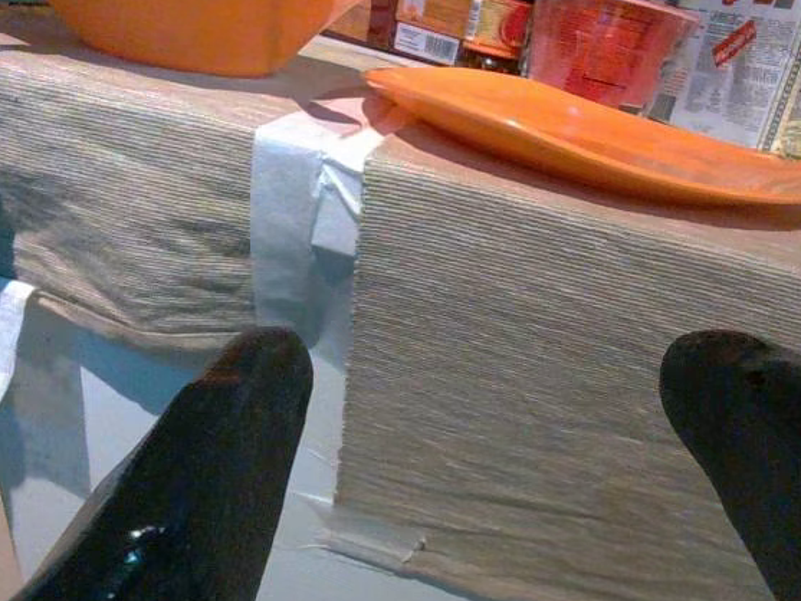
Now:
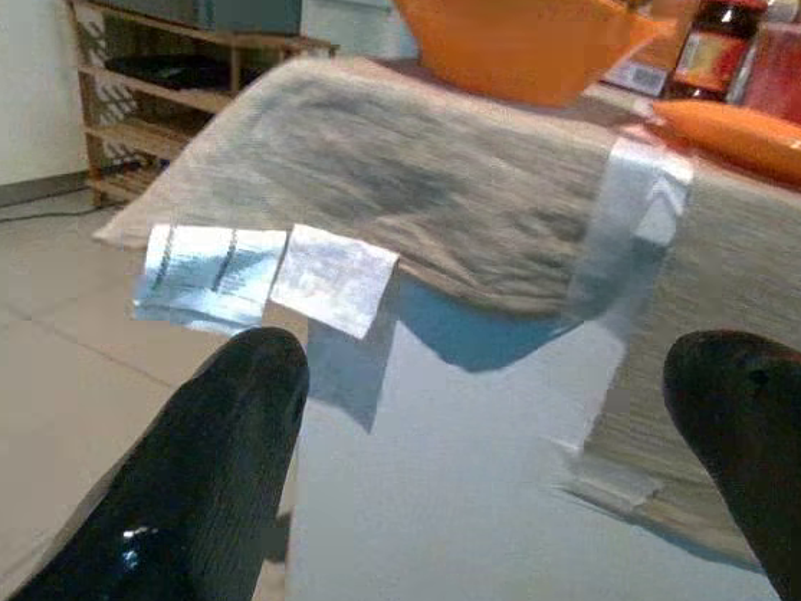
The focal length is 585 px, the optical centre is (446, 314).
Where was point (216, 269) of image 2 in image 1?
out of view
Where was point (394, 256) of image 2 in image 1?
[28, 290]
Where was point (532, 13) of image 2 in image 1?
out of view
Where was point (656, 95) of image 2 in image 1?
[447, 65]
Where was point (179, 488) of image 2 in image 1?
on the gripper
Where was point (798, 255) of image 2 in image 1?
[508, 257]
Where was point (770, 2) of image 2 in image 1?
out of view
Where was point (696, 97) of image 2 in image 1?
[487, 66]
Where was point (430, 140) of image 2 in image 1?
[15, 127]
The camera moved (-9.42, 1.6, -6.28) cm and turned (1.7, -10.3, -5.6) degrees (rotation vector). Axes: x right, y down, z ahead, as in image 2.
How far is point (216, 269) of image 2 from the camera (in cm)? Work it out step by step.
In image 1: out of view, so can't triangulate
Depth by eye ~ 32.0 cm
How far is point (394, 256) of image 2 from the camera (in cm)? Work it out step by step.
In image 1: (28, 290)
Lens distortion: small
With the camera's turn undone = (28, 290) rotated by (-1.7, 10.3, 5.6) degrees = (173, 277)
Shift in x = 173 - 394 = -221 px
Pixels from centre = 173 - 446 = -273 px
Depth = (focal length * move right - pixels from centre * move ahead) / shift = (585 * (-9.42) - (-273) * (-6.28)) / (-221) = (-5510.7 - 1714.44) / (-221) = -7225.14 / (-221) = 32.7 cm
